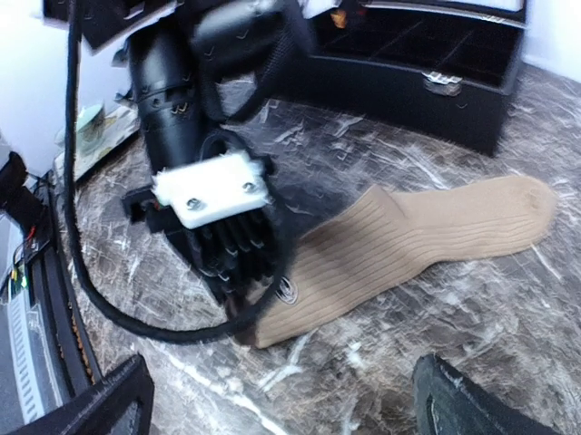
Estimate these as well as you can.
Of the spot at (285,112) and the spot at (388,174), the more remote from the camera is the spot at (285,112).
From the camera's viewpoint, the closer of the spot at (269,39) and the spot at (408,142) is the spot at (269,39).
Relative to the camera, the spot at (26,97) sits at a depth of 467 millimetres.
